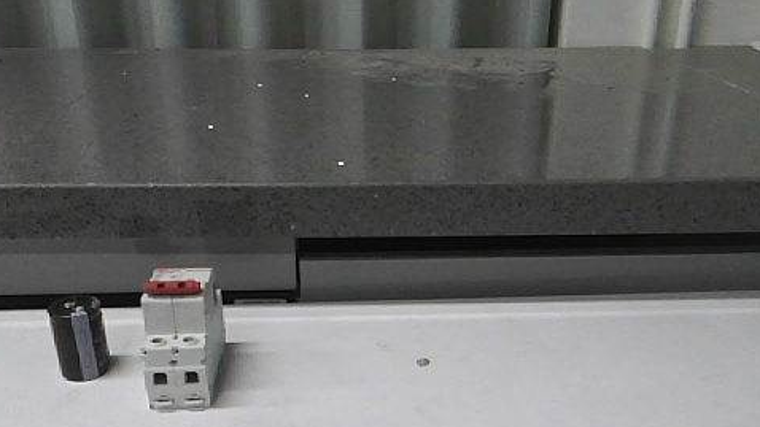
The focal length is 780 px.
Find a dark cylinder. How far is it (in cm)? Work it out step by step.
Pixel: (77, 319)
Endpoints: (71, 296), (89, 379)
Size in pixels = √((89 − 71)² + (379 − 296)²) = 85 px
True size ≈ 5.3 cm
Depth = focal length × true size ÷ size in pixels = 780 × 5.3 ÷ 85 = 48.6 cm
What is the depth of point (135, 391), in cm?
47.7
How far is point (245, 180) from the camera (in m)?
0.538
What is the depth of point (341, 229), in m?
0.542
